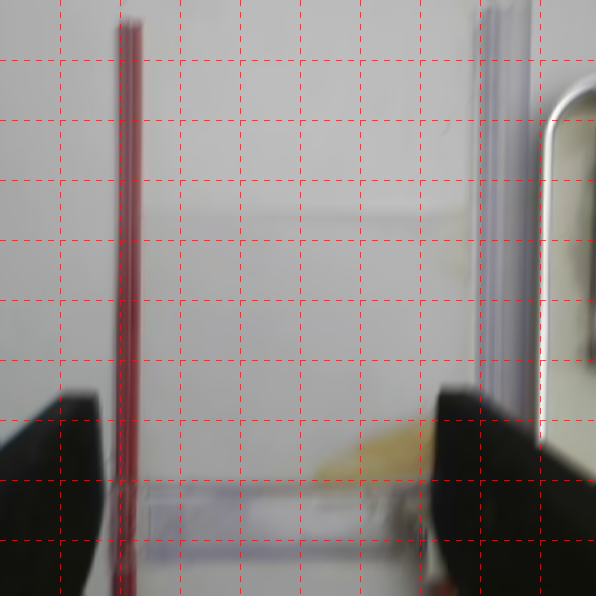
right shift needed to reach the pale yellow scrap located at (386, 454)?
Yes.
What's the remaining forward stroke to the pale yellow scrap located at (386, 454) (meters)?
0.195 metres.
